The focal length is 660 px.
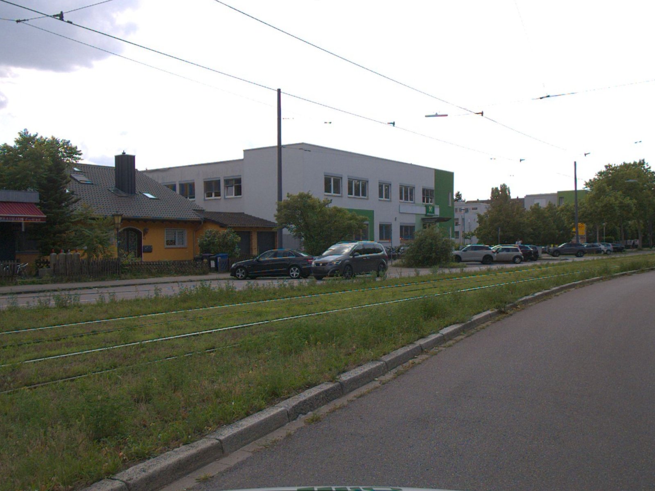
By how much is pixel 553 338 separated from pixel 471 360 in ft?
8.19

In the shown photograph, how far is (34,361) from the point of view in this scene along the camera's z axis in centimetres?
856

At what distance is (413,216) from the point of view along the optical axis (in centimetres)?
6882

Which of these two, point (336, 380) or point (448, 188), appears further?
point (448, 188)

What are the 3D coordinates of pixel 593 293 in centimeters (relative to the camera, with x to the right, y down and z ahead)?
(728, 125, 1822)

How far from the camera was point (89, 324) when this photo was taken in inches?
505

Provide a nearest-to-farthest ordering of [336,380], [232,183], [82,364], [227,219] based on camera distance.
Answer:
[336,380] → [82,364] → [227,219] → [232,183]

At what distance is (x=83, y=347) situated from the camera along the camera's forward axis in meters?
9.75

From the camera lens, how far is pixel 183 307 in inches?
620

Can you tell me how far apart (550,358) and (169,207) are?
133 feet

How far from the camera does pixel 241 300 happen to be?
1750 centimetres

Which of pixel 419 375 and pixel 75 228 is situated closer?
pixel 419 375

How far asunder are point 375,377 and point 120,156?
42421 mm

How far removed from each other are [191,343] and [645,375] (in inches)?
238

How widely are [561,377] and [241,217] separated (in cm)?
4415

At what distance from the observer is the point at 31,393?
6.51 meters

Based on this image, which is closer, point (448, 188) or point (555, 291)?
point (555, 291)

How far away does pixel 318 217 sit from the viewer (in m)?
38.9

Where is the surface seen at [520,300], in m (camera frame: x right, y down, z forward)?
(4.37, 1.18, 15.06)

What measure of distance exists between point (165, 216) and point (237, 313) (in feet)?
103

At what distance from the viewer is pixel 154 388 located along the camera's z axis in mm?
6128

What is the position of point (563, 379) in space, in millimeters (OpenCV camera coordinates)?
(2588, 1407, 7324)

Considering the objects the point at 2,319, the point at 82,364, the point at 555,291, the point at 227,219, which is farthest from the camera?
the point at 227,219
